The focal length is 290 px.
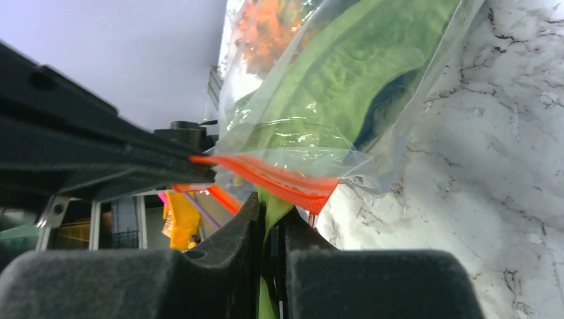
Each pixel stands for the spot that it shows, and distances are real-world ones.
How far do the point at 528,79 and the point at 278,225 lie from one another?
156 mm

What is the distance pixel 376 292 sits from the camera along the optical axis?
3.1cm

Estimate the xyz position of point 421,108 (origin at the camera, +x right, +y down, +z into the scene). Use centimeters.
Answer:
(10.0, -3.7, 20.7)

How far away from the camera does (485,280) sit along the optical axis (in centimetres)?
17.4

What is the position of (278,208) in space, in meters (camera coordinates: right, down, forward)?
(-0.001, 0.019, 0.111)

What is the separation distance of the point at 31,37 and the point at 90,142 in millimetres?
602

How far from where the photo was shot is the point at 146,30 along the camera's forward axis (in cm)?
59.5

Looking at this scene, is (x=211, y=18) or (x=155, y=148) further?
(x=211, y=18)

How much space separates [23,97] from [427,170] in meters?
0.229

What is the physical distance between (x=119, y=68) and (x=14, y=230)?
2247 millimetres

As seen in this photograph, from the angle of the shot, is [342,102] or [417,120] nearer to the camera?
[342,102]

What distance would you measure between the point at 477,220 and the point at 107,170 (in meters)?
0.212

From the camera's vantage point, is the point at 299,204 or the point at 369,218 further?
the point at 369,218

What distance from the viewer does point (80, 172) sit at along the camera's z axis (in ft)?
0.474

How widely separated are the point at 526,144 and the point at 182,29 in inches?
25.22

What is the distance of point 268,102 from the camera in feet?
0.415

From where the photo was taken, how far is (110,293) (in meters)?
0.031

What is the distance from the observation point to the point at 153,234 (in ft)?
7.549

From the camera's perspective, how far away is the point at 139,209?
234.3 centimetres

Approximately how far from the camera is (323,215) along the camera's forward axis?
321 millimetres

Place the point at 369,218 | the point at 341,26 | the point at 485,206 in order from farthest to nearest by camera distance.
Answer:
the point at 369,218
the point at 485,206
the point at 341,26

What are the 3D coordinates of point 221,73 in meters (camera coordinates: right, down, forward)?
(-0.134, -0.189, 0.636)

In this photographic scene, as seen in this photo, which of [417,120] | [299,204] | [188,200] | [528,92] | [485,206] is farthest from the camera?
[188,200]
